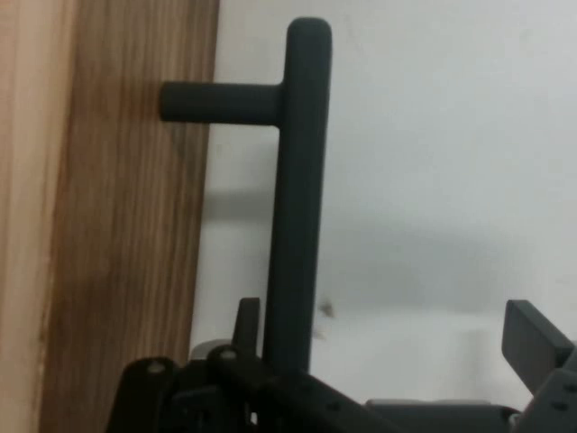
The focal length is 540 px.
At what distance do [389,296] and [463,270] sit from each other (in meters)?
0.03

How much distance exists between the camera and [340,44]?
0.25 metres

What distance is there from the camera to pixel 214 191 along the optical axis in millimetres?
254

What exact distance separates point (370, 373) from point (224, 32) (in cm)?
16.7

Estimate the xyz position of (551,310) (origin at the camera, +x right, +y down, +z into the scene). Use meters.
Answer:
(0.106, 0.038, 0.223)

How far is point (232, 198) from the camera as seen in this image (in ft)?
0.83

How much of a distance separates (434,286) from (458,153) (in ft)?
0.19

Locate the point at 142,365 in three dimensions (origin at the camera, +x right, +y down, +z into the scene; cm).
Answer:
(-3.2, 3.3, 12.2)

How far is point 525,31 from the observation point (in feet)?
0.77

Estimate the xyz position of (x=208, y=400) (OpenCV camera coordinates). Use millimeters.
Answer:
(-18, 41, 122)

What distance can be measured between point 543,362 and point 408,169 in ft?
0.37

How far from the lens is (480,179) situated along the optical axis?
0.23m

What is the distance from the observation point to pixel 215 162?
0.837 feet

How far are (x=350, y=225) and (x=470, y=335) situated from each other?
67 millimetres

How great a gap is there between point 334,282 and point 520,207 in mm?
84

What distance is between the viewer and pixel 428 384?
23.0 cm

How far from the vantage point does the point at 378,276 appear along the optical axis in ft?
0.78

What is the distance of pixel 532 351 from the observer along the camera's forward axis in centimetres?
15.3
